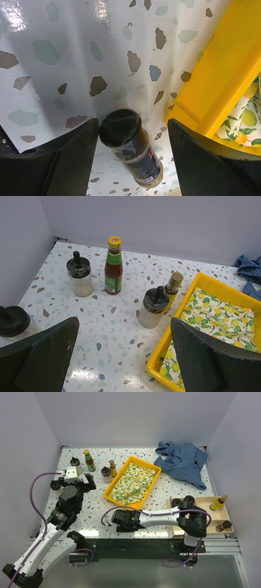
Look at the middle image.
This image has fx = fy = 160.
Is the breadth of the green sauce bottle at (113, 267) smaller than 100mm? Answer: Yes
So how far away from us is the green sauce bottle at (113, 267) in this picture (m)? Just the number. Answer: 0.424
